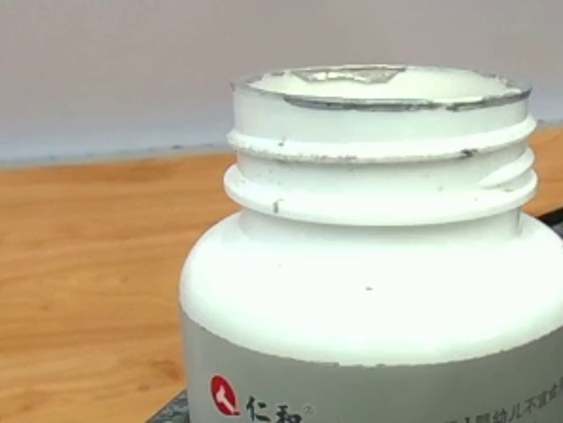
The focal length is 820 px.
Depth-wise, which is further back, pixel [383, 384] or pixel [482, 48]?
pixel [482, 48]
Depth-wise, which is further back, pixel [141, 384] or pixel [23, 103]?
pixel [23, 103]
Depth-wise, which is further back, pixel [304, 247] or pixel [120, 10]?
pixel [120, 10]
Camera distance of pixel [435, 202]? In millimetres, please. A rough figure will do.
roughly 84 mm
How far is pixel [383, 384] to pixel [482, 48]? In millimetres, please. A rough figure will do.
roughly 685 mm
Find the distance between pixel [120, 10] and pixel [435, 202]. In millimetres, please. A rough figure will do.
roughly 639 mm
